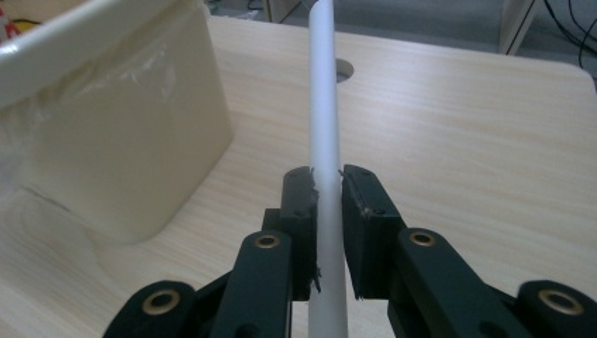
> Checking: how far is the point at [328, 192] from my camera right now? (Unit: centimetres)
9.5 centimetres
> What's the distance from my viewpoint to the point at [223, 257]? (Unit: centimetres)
21.4 centimetres
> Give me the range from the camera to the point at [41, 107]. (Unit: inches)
5.1 inches
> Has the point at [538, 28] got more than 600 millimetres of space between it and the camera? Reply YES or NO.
YES
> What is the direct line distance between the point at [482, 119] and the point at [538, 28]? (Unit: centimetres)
173.7 centimetres
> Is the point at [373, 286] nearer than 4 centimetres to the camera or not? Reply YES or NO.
NO
